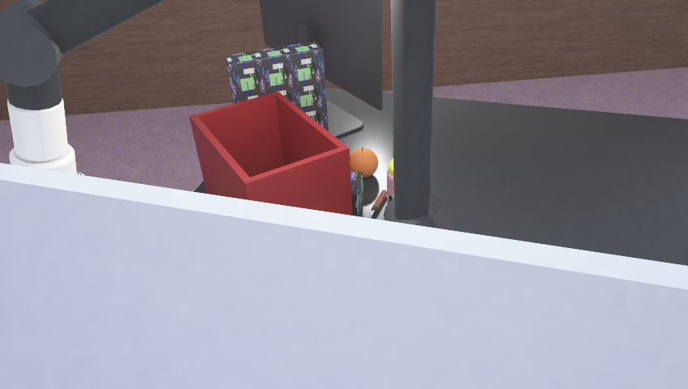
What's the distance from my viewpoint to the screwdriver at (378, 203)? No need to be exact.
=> 1.2 m.
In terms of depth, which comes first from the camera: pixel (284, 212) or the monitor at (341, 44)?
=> Pixel (284, 212).
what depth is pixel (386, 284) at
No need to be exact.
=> 0.4 m.
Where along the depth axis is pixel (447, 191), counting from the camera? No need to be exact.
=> 1.3 m.
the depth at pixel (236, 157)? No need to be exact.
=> 1.2 m.
